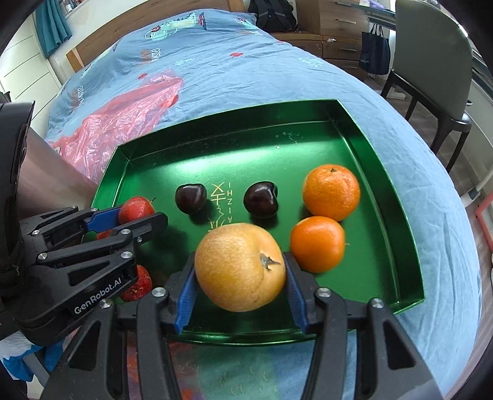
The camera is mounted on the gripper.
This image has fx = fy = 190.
Ignore everything else; how wide is the big yellow-orange citrus near (240,268)?
Answer:
Approx. 4.8 cm.
how far away is the crumpled red plastic bag near (123,120) from the camera in this shot
Answer:
Approx. 30.1 cm.
depth of the big yellow-orange citrus near (240,268)
Answer:
Approx. 8.7 cm.
